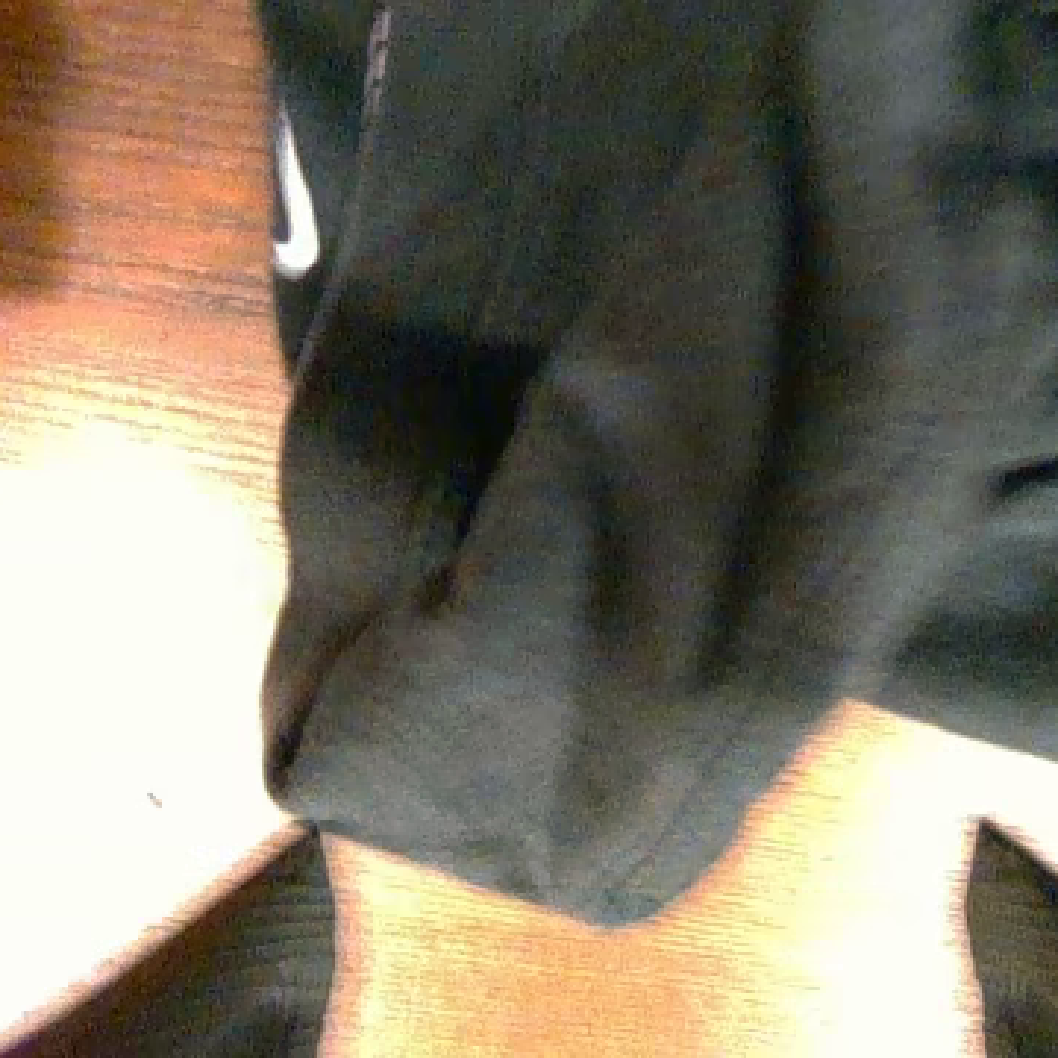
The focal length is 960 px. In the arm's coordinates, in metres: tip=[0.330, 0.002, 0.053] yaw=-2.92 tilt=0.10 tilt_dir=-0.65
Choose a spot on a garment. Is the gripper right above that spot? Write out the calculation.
Garment: at (938, 357)
Where the gripper would land: (678, 630)
Offset right in the picture ≈ 0.034 m
Offset up in the picture ≈ 0.042 m
Picture right, in the arm's axes = (cos(yaw), sin(yaw)) = (cos(-2.92), sin(-2.92)) = (-0.976, -0.220)
Picture up, in the arm's axes = (-sin(yaw), cos(yaw)) = (0.220, -0.976)
Move = offset right × picture right + offset up × picture up = 0.034 × (-0.976, -0.220) + 0.042 × (0.220, -0.976) = (-0.024, -0.048) m
Goal = tip + move = (0.330, 0.002) + (-0.024, -0.048) = (0.306, -0.046) m
Distance to move = √((-0.024)² + (-0.048)²) = 0.054 m
Lined up (within 0.02 m)? 0.054 ≥ 0.02, so no
